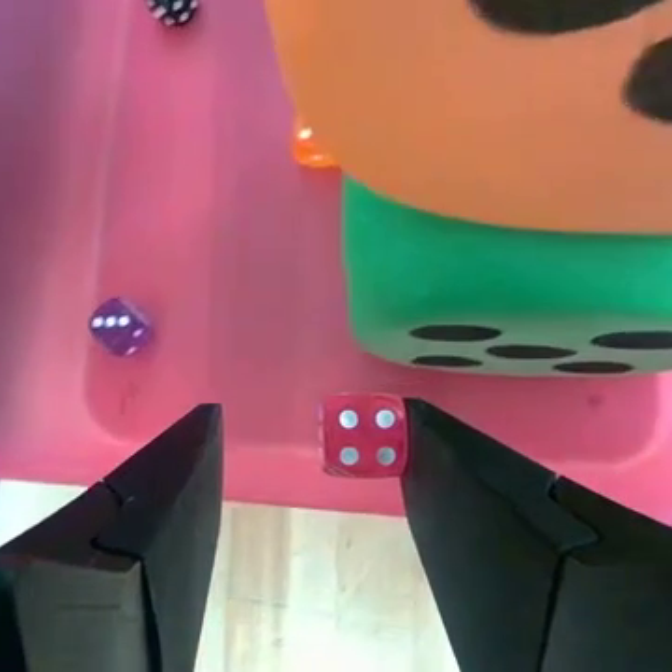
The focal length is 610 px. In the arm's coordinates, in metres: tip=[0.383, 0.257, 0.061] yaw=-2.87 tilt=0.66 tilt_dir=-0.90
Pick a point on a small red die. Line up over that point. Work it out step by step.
Small red die: at (364, 422)
Where the gripper would land: (322, 437)
Gap right in the picture: about 0.009 m
Gap up in the picture: about 0.002 m
Picture right, in the arm's axes = (cos(yaw), sin(yaw)) = (cos(-2.87), sin(-2.87)) = (-0.963, -0.268)
Picture up, in the arm's axes = (-sin(yaw), cos(yaw)) = (0.268, -0.963)
Move = gap right * picture right + gap up * picture up = 0.009 * (-0.963, -0.268) + 0.002 * (0.268, -0.963) = (-0.008, -0.004) m
Goal = tip + move = (0.383, 0.257) + (-0.008, -0.004) = (0.375, 0.253) m
Distance to move = sqrt((-0.008)^2 + (-0.004)^2) = 0.009 m
Lined up before moving (within 0.02 m)? 0.009 < 0.02, so yes
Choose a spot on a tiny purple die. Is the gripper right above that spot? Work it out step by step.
Tiny purple die: at (120, 327)
Where the gripper would land: (322, 437)
Gap right in the picture: about -0.072 m
Gap up in the picture: about 0.038 m
Picture right, in the arm's axes = (cos(yaw), sin(yaw)) = (cos(-2.87), sin(-2.87)) = (-0.963, -0.268)
Picture up, in the arm's axes = (-sin(yaw), cos(yaw)) = (0.268, -0.963)
Move = gap right * picture right + gap up * picture up = -0.072 * (-0.963, -0.268) + 0.038 * (0.268, -0.963) = (0.080, -0.017) m
Goal = tip + move = (0.383, 0.257) + (0.080, -0.017) = (0.463, 0.240) m
Distance to move = sqrt(0.080^2 + (-0.017)^2) = 0.082 m
Lined up (within 0.02 m)? 0.082 >= 0.02, so no
